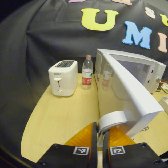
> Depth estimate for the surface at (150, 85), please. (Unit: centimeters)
Its depth is about 47 cm.
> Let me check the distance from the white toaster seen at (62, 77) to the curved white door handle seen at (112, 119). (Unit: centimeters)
Just about 37 cm.
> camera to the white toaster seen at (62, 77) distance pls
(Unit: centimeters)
Looks like 43 cm.
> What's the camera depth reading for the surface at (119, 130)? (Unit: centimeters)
It's roughly 10 cm from the lens.
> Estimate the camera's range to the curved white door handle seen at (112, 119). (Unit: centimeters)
It's 10 cm away.
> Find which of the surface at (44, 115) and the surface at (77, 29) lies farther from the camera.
The surface at (77, 29) is deeper.
